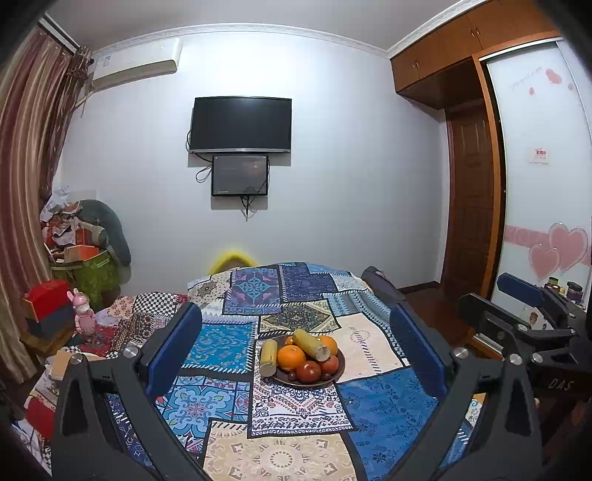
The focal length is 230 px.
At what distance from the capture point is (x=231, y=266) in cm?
167.5

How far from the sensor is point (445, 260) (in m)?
2.086

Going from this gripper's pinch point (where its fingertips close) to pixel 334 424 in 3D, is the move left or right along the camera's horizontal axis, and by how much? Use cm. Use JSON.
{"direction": "right", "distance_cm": 6.3}

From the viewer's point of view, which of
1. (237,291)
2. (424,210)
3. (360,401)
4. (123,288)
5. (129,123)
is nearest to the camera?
(360,401)

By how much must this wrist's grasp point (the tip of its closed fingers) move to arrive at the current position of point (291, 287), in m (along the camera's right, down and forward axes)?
(-0.022, 0.150, 0.726)

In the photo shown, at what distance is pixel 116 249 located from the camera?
1.290 m

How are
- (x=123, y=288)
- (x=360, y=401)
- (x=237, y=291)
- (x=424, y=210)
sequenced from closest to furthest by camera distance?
(x=360, y=401), (x=237, y=291), (x=123, y=288), (x=424, y=210)

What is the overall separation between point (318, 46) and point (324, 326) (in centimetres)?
216.9

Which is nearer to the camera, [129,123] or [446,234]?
[129,123]

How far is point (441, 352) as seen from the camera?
0.199 ft

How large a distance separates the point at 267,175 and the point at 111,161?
1311mm

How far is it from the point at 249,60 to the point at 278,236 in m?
1.490

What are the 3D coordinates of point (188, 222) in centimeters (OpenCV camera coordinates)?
(-80.2, -11.6, 153.7)

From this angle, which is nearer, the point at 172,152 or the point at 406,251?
the point at 172,152

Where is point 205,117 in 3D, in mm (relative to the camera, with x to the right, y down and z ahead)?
(-651, -866, 1364)

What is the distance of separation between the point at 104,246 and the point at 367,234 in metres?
2.142

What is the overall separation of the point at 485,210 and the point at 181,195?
2.575 meters

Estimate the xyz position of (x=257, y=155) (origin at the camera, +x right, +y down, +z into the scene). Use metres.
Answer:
(-0.280, -0.588, 1.511)

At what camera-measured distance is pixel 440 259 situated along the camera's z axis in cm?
217.2

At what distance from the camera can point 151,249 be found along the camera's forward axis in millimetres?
1486

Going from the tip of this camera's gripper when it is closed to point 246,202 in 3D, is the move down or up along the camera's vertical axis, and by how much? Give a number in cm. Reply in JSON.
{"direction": "up", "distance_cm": 30.2}

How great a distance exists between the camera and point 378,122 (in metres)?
1.761

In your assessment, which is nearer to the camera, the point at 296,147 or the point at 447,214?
the point at 296,147

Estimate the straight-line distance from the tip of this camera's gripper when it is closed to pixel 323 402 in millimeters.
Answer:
352

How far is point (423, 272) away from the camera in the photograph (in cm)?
219.2

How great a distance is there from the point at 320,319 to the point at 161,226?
1.389 metres

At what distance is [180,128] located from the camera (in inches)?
54.85
